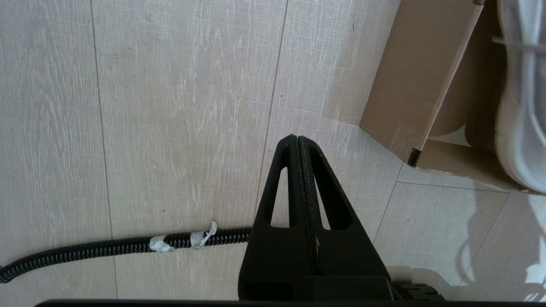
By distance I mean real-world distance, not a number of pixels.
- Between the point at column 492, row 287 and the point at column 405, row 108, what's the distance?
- 49.9 cm
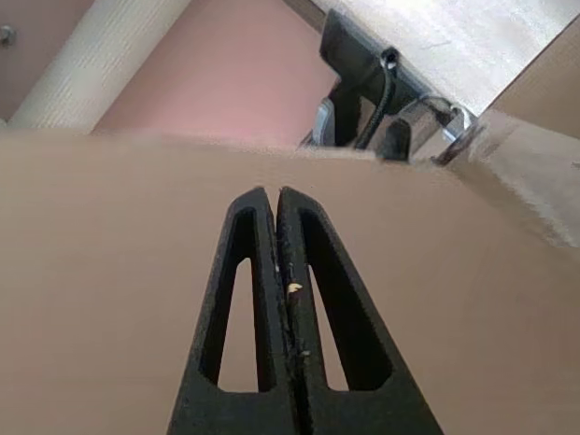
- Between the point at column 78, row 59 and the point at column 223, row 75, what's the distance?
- 32.0 cm
